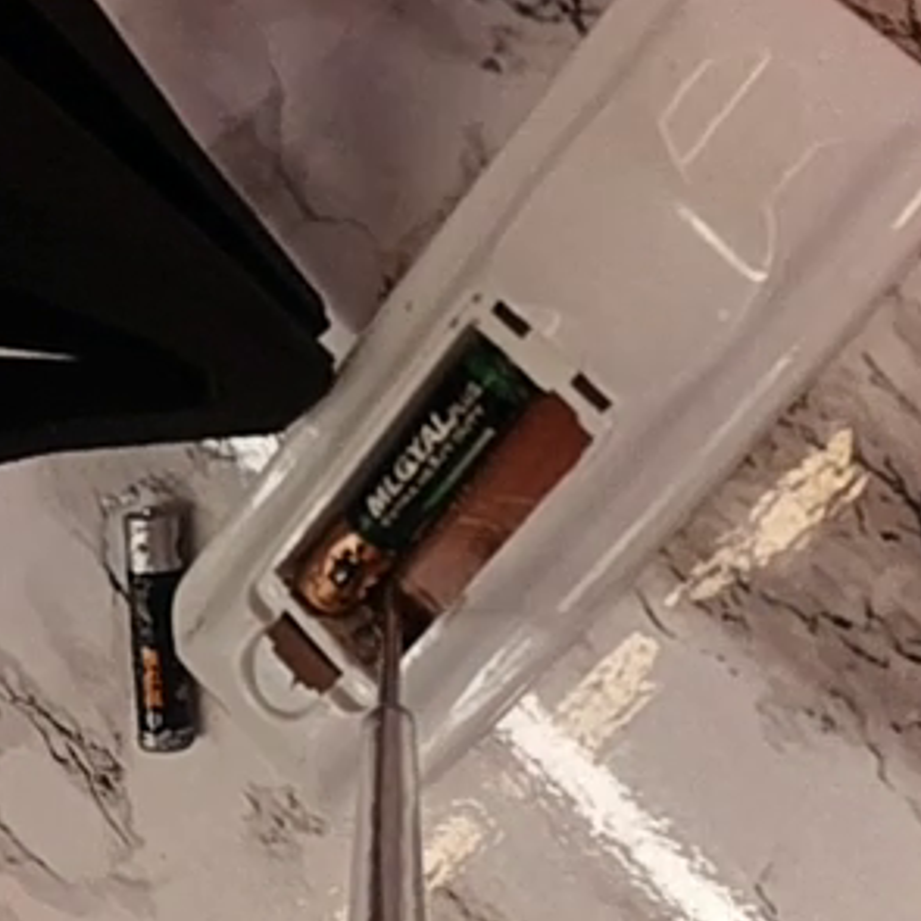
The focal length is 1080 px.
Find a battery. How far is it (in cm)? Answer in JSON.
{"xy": [154, 529], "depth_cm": 17.8}
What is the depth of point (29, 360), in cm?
12.9
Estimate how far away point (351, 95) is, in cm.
16.0
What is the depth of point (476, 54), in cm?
14.9
